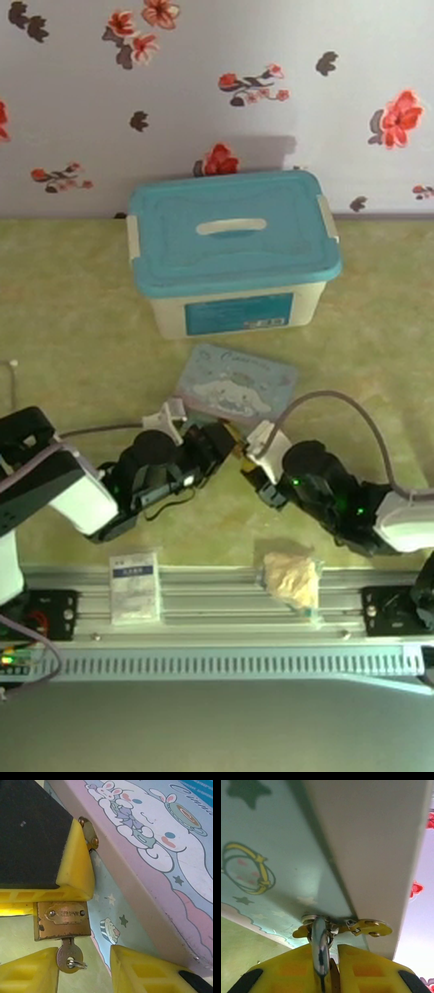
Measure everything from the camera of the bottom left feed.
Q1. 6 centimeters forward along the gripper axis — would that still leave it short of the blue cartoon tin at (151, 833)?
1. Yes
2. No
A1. 2.

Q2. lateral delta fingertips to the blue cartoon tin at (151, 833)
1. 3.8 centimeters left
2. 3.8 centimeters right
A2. 2.

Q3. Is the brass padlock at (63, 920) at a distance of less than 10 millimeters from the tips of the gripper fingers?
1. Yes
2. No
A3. 2.

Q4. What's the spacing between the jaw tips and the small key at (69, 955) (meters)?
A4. 0.012 meters

